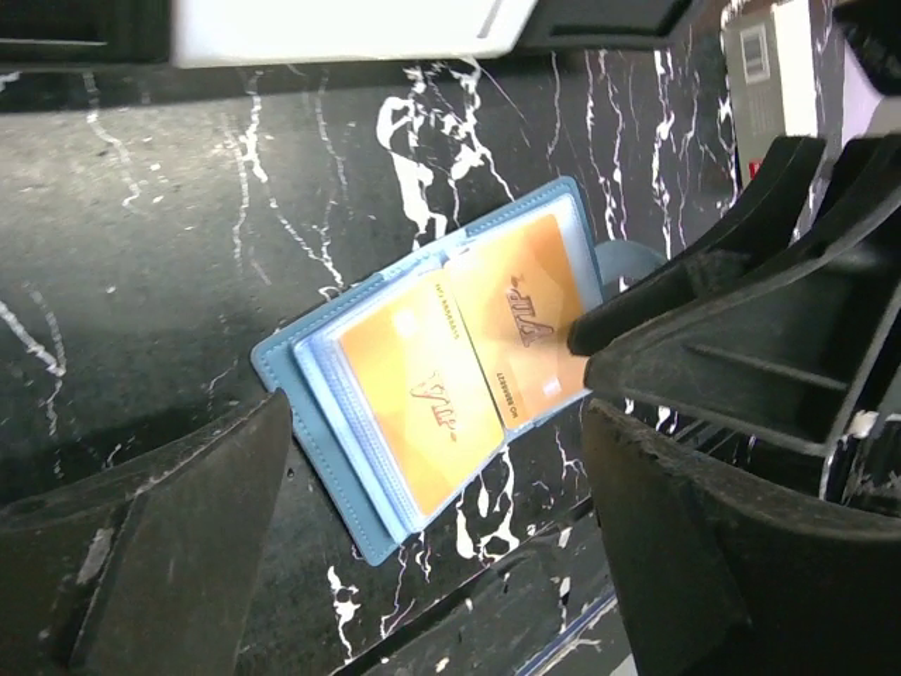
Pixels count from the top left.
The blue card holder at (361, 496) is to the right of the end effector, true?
No
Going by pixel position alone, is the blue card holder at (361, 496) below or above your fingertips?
Below
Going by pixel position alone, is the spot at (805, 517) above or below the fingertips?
Below
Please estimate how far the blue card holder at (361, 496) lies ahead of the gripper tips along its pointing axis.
8 millimeters
